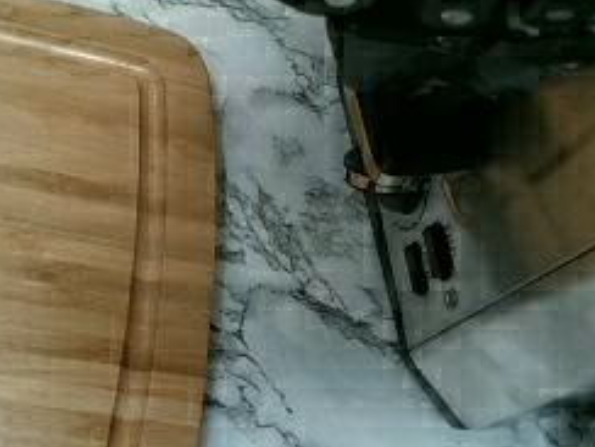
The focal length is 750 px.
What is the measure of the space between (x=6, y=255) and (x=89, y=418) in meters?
0.056

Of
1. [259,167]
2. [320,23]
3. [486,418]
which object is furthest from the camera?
[320,23]

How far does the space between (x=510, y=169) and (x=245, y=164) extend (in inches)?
4.84

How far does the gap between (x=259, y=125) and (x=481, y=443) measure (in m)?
0.142

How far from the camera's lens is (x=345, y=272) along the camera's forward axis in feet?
0.903

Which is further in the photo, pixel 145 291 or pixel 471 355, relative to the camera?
pixel 145 291

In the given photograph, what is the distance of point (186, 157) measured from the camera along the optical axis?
0.256m

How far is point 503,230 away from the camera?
0.614 ft

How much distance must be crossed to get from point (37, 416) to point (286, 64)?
0.538 feet

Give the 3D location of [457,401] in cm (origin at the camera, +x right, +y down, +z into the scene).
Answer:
(4.8, 5.4, 22.8)

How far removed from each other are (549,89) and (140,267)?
0.448ft

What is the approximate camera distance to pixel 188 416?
0.224 metres

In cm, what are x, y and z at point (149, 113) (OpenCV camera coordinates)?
(-5.1, -3.8, 26.0)

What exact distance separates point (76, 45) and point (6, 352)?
10.8 cm

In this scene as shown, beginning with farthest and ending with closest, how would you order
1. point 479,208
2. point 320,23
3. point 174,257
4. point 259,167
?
point 320,23, point 259,167, point 174,257, point 479,208

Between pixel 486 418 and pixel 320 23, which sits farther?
pixel 320 23

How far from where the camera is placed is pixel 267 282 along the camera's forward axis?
0.266 m

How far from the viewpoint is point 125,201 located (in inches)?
9.64

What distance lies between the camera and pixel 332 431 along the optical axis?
0.252m

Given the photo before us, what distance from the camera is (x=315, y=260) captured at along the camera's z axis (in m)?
0.274

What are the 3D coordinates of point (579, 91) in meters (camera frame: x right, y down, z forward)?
(0.058, -0.027, 0.157)

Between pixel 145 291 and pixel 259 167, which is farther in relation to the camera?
pixel 259 167

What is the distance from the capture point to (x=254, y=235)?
10.70 inches
